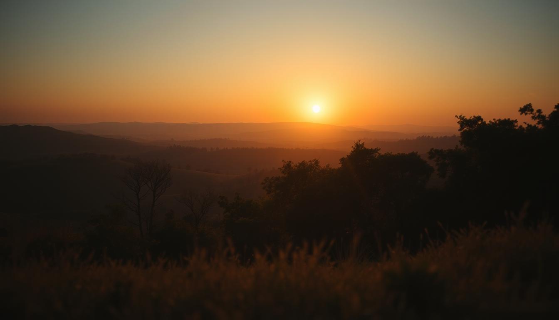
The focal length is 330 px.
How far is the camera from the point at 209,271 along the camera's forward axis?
171 inches

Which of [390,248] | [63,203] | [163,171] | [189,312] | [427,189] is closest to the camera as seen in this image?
[189,312]

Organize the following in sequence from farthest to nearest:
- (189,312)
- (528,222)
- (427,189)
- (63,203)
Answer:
(63,203), (427,189), (528,222), (189,312)

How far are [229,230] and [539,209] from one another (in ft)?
68.2

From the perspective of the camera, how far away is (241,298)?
3312 millimetres

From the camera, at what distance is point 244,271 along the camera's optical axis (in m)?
4.57

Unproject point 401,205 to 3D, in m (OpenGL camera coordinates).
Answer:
(8.06, -2.97, -21.97)

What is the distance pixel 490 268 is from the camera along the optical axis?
14.2 ft

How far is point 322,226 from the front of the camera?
2042 cm

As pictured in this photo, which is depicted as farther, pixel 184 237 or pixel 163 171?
pixel 163 171

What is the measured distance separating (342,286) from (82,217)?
248 feet

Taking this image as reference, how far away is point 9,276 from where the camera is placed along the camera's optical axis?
4.70 m

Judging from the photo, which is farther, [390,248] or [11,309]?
[390,248]

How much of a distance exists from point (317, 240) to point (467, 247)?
1563cm

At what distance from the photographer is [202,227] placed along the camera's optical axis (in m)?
28.1

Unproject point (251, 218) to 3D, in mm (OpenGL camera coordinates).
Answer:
(-2350, -4927, -27938)

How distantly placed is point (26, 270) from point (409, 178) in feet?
71.6

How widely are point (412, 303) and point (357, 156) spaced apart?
21169 millimetres

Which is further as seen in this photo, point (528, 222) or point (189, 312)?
point (528, 222)

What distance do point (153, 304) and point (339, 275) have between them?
7.61 ft

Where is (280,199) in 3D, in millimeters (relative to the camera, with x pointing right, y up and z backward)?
(92, -3518, -29562)

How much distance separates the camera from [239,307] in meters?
3.32

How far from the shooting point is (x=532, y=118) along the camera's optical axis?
22422mm
